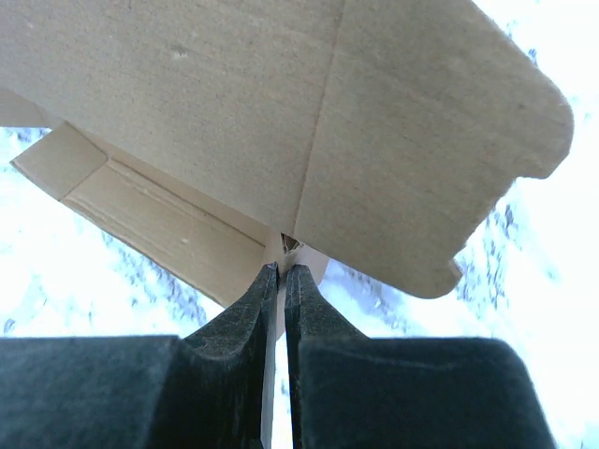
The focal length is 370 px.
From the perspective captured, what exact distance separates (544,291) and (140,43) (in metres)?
0.27

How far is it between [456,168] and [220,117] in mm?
61

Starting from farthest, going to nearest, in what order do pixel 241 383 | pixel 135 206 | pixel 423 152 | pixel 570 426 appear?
pixel 570 426 → pixel 135 206 → pixel 423 152 → pixel 241 383

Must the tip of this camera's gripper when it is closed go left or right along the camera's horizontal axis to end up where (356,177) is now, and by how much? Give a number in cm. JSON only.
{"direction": "right", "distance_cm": 2.0}

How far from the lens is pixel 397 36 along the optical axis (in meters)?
0.07

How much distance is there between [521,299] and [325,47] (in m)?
0.24

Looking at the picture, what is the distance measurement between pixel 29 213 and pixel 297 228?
10.88 inches

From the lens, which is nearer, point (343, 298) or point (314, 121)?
point (314, 121)

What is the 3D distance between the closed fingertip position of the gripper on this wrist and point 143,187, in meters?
0.12

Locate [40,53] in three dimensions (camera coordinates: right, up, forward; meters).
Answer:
(-0.081, 0.054, 0.114)

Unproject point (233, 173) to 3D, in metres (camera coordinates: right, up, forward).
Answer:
(-0.020, 0.016, 0.109)

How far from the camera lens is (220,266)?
20.9 cm

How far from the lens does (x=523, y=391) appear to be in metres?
0.03

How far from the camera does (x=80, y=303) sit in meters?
0.28

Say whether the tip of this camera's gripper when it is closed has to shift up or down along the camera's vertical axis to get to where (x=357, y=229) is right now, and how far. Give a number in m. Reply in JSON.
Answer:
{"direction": "up", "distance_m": 0.017}

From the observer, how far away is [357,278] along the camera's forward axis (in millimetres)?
261

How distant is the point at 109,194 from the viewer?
0.694 feet

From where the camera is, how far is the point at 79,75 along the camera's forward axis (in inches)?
4.42

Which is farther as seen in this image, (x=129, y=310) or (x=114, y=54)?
(x=129, y=310)

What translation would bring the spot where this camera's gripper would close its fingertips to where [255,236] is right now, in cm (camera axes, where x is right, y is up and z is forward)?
(-2.0, 1.2, 6.6)

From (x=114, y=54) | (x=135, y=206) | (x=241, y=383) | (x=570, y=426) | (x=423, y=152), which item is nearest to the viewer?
(x=241, y=383)

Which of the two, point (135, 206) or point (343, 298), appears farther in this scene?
point (343, 298)

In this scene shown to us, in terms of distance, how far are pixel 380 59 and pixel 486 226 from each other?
0.22 metres

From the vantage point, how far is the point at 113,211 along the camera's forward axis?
0.21 metres

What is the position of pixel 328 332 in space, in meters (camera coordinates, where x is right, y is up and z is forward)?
(0.006, -0.023, 0.080)

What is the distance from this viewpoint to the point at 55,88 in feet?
0.40

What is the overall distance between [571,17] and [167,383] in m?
0.34
